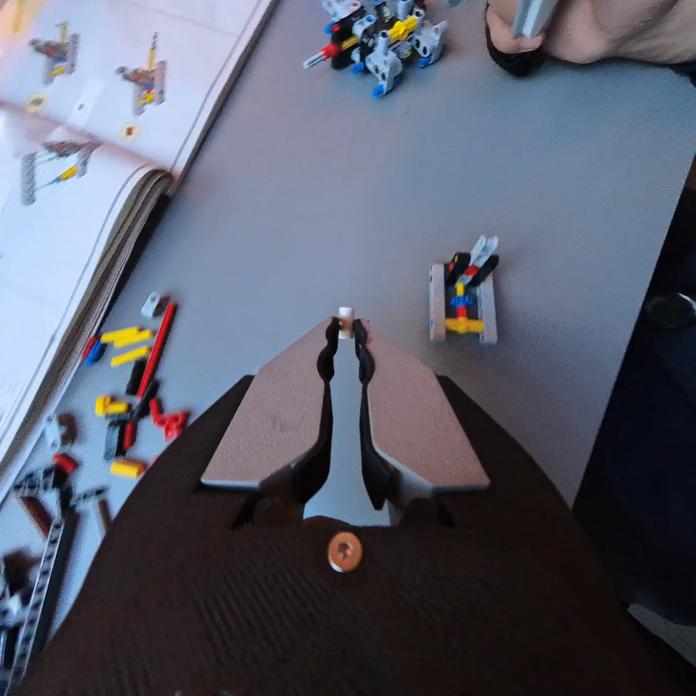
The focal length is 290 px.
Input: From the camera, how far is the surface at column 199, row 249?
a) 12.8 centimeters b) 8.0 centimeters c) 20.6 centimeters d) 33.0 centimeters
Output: c
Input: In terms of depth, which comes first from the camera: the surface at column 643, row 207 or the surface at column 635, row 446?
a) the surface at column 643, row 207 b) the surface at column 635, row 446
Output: a
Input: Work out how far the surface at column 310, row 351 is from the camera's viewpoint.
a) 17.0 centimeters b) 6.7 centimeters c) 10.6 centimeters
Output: c
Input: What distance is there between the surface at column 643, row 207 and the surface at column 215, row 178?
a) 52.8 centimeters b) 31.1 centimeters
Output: b
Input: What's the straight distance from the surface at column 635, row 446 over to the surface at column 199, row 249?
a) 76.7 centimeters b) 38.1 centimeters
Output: b
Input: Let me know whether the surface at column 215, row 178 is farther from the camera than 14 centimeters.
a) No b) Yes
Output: b
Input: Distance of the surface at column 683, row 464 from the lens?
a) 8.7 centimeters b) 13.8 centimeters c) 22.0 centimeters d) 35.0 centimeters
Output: c
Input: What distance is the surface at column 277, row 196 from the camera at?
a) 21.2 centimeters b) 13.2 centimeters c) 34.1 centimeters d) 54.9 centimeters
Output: a
